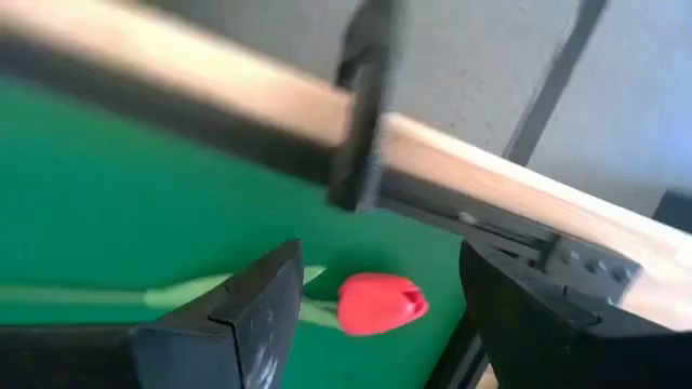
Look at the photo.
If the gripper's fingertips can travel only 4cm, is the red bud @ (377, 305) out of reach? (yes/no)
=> Yes.
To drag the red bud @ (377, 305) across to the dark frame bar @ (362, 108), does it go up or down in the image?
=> Up.
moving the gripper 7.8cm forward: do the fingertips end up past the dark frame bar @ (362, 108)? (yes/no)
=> Yes.
